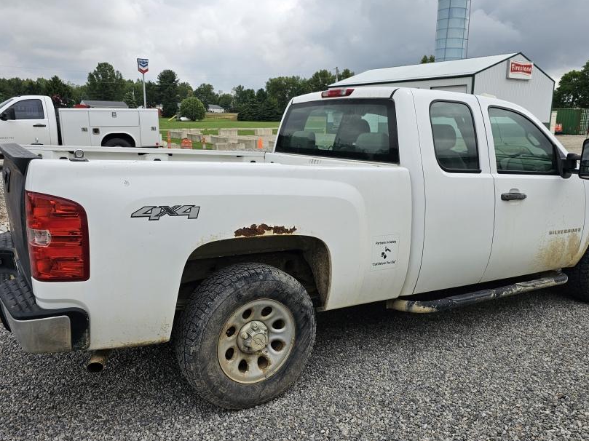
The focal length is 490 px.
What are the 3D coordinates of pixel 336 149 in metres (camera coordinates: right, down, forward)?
(0.34, -0.56, 3.88)

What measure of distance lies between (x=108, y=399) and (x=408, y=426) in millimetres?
1738

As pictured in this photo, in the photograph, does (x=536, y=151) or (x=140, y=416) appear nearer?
(x=140, y=416)

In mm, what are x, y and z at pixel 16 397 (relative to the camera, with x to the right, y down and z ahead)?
(-1625, 1038, 2933)

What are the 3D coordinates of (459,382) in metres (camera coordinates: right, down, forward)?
(1.07, 1.05, 3.14)

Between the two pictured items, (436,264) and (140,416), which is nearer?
(140,416)

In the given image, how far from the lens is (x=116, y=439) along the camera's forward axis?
2.56m

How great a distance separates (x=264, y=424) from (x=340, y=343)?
3.71 feet

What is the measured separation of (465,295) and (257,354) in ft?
5.59

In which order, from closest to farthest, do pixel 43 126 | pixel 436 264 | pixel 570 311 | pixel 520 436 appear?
pixel 520 436 < pixel 436 264 < pixel 570 311 < pixel 43 126

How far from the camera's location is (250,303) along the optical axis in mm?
2712

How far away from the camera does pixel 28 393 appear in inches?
117

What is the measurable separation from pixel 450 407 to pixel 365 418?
1.72 feet

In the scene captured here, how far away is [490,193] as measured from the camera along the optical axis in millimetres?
3515

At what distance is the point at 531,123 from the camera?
13.0 ft

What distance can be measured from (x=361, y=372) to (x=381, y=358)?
0.25 metres

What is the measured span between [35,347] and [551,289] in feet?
15.1

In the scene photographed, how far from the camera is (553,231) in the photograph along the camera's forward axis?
13.0 ft

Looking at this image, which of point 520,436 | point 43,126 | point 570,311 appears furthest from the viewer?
point 43,126

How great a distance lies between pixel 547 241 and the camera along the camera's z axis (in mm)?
3942

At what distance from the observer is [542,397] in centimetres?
296

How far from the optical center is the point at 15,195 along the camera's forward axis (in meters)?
2.75

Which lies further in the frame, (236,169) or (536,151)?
(536,151)
